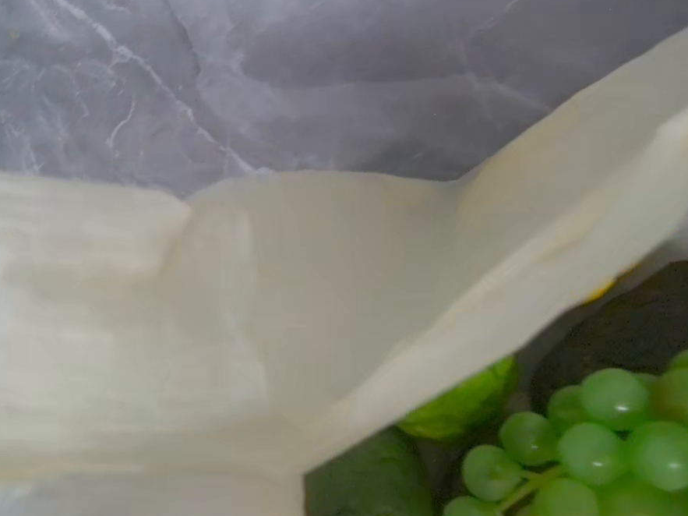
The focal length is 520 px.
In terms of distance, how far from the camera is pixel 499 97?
30.8cm

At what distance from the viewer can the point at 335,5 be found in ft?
1.142

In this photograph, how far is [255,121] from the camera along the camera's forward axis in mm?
333

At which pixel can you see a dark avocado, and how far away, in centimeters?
[642, 318], 23.6 centimeters

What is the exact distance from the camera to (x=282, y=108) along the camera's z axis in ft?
1.090

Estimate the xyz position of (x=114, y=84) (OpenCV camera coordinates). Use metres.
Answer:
(-0.167, -0.116, 0.366)

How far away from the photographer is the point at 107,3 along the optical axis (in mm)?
391

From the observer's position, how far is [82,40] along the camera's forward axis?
385mm

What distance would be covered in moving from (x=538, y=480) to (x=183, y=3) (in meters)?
0.354

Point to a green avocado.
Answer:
(372, 512)

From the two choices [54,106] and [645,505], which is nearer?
[645,505]

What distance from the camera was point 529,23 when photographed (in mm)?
319

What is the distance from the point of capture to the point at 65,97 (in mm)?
372

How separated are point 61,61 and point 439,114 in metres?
0.285

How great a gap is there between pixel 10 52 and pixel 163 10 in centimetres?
14.1

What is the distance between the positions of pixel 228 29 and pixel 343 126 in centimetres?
11.2

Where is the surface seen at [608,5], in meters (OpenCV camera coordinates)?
(0.133, -0.120, 0.314)

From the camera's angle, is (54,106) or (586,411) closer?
(586,411)
